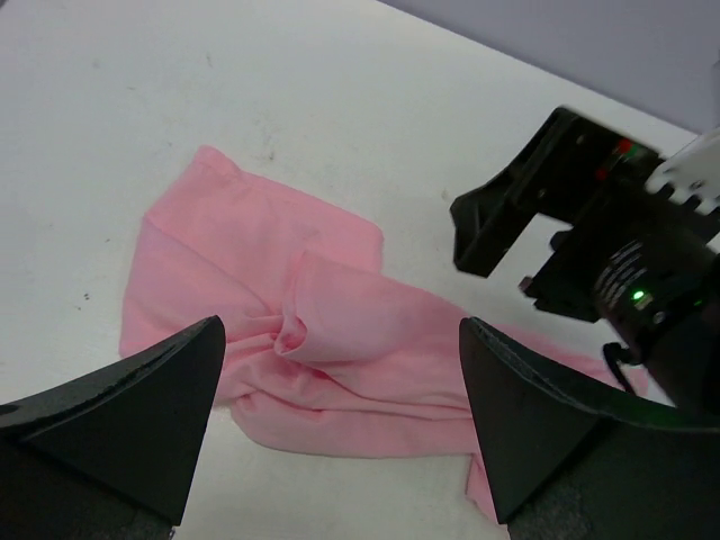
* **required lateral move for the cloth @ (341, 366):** left
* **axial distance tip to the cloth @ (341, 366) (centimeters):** 10
